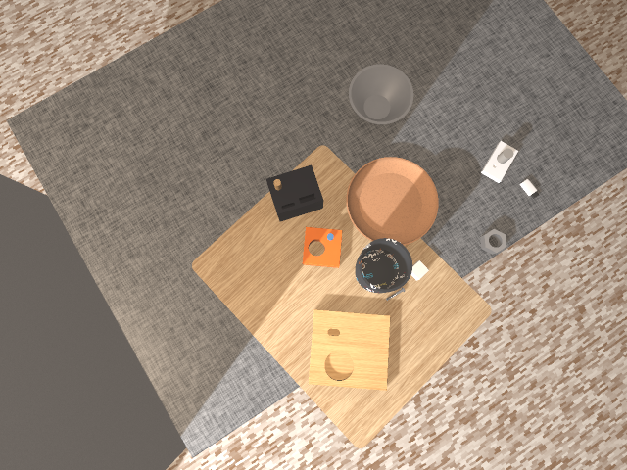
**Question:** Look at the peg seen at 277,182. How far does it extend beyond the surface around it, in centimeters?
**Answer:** 2.5 cm

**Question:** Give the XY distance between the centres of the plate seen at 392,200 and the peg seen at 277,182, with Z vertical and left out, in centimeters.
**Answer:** 20.7 cm

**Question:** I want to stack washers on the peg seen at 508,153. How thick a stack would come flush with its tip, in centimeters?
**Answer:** 2.9 cm

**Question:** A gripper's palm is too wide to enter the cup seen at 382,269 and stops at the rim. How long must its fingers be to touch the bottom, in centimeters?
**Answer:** 11.2 cm

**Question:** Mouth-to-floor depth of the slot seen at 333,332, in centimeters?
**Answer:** 0.9 cm

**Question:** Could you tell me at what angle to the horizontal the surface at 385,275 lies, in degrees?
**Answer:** 0 degrees

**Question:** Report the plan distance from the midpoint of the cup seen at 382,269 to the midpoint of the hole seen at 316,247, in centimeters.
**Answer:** 11.5 cm

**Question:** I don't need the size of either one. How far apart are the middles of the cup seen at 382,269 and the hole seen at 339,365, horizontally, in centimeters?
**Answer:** 17.8 cm

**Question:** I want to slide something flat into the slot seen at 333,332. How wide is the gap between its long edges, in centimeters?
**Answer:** 1.2 cm

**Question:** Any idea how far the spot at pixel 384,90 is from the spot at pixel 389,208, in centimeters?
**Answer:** 23.3 cm

